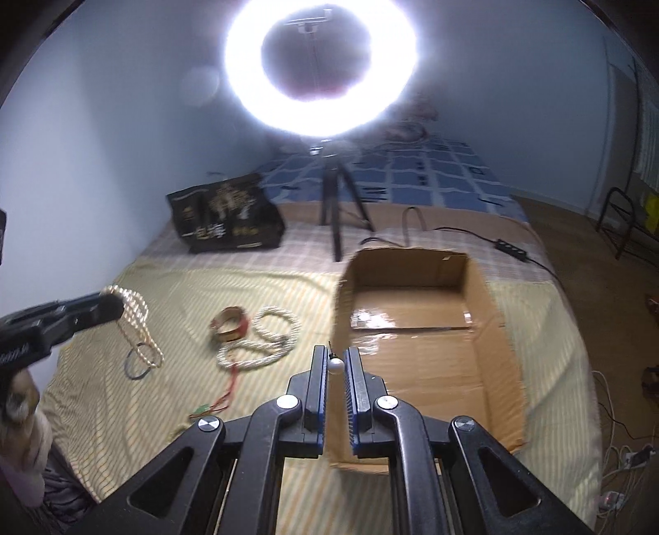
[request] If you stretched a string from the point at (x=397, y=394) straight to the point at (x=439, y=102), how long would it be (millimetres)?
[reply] 1563 millimetres.
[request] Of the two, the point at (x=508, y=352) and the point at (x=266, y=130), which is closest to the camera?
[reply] The point at (x=508, y=352).
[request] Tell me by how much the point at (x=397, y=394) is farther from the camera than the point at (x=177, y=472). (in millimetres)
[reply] 197 millimetres.
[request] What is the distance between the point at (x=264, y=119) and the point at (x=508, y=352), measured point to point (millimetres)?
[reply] 433 millimetres.
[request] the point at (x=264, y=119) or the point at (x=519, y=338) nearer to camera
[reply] The point at (x=519, y=338).
